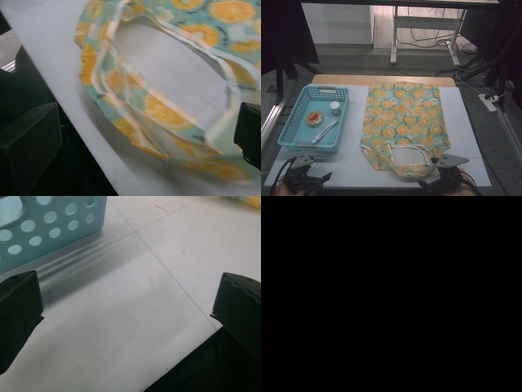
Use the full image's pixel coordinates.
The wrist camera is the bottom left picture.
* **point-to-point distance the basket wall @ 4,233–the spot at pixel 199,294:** 146 mm
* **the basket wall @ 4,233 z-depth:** 98 mm
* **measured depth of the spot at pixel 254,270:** 171 mm
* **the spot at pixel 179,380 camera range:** 124 mm
